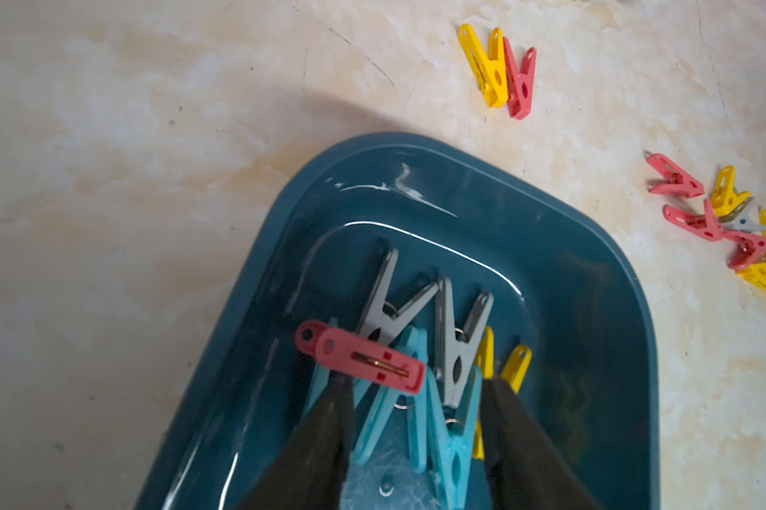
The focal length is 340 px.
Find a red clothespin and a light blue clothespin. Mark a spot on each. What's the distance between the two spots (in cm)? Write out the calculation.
Red clothespin: pixel (347, 353), depth ≈ 12.4 cm
Light blue clothespin: pixel (408, 343), depth ≈ 15.7 cm
Gap in the image plane ≈ 2.3 cm
Depth gap = 15.7 − 12.4 = 3.3 cm
Straight-line distance = √(gap in the image plane² + depth gap²) = √(2.3² + 3.3²) = 4.0 cm
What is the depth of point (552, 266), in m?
0.174
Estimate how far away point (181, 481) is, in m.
0.080
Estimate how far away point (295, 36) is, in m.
0.188
